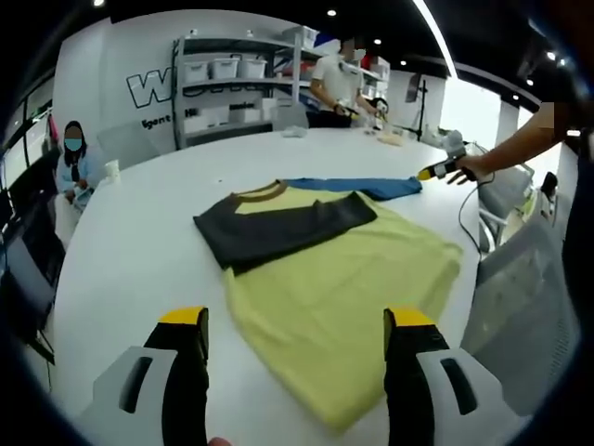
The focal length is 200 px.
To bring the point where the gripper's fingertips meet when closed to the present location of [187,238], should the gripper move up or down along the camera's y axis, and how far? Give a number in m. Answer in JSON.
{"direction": "up", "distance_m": 0.025}

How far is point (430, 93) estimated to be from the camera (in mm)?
3721

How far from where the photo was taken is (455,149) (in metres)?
0.385

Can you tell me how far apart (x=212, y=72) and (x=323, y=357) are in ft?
7.771

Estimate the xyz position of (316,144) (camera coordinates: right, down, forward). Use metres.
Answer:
(0.077, -0.371, 0.883)

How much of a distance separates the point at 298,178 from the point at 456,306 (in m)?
0.435

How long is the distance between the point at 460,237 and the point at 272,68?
10.708ft

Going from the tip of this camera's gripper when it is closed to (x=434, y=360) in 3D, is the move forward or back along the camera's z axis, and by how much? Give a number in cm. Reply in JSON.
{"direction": "back", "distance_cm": 7.2}

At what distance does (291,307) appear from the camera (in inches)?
8.01

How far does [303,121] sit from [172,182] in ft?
7.007

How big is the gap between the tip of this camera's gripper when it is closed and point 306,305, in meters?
0.092

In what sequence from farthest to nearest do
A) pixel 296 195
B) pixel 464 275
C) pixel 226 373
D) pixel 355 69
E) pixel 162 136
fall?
pixel 162 136 > pixel 355 69 > pixel 296 195 > pixel 464 275 > pixel 226 373

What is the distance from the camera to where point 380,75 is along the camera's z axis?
334.7 centimetres

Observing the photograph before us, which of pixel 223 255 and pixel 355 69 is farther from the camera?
pixel 355 69

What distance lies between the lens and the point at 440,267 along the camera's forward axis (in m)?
0.248

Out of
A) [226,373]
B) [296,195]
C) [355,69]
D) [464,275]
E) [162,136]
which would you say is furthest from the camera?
[162,136]

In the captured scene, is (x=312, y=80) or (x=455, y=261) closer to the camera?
(x=455, y=261)

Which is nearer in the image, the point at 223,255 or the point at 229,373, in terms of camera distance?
the point at 229,373

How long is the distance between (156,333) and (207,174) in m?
0.545

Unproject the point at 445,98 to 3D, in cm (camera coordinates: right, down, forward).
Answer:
(395.1, -336.7, 344.6)

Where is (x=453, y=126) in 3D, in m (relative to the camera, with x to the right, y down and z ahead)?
(4.075, -2.561, 3.606)

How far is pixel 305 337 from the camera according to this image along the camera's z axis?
0.173 meters

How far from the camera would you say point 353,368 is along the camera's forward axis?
14.1cm

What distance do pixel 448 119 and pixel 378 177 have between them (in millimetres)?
5525

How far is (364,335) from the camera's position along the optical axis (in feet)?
0.565

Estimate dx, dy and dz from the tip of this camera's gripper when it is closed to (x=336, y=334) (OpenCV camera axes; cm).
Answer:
(3.9, 6.2, 5.2)

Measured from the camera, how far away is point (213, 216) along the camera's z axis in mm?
333
